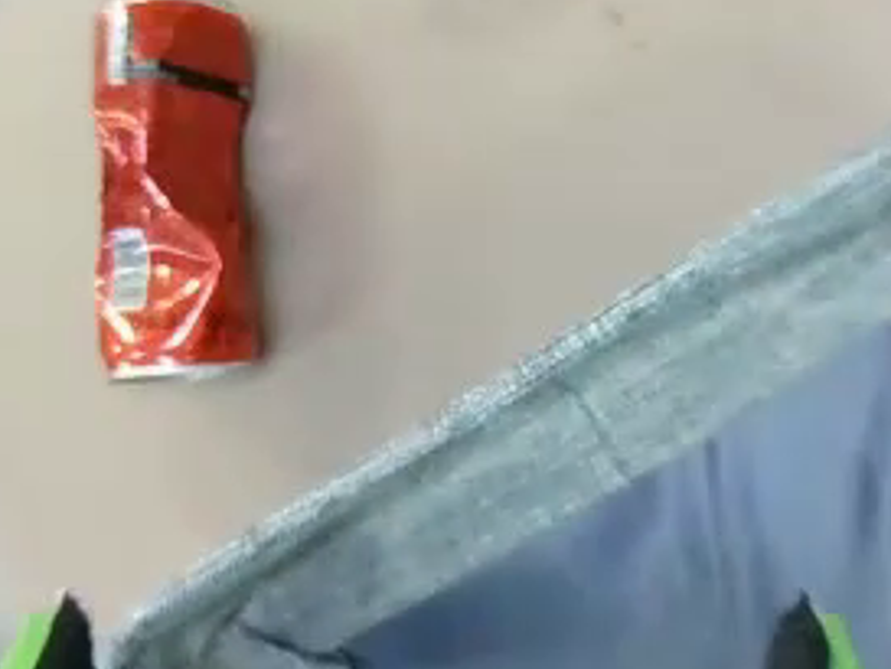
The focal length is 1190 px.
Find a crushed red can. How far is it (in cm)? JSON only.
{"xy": [177, 308], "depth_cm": 36.9}
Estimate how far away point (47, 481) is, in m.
0.452
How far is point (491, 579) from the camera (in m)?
0.362
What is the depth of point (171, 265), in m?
0.371
